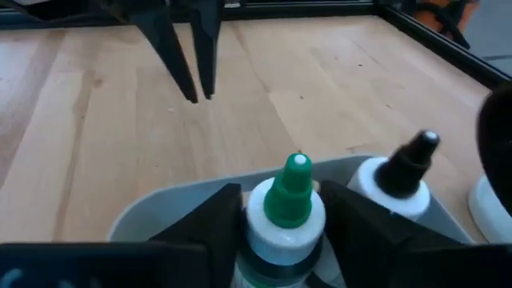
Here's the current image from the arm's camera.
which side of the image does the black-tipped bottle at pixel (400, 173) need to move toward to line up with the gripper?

left

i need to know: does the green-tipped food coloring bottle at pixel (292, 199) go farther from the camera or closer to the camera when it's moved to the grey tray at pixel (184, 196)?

farther

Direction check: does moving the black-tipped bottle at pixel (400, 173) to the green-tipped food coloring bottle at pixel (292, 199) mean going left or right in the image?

left

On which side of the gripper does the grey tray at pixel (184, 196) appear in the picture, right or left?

left

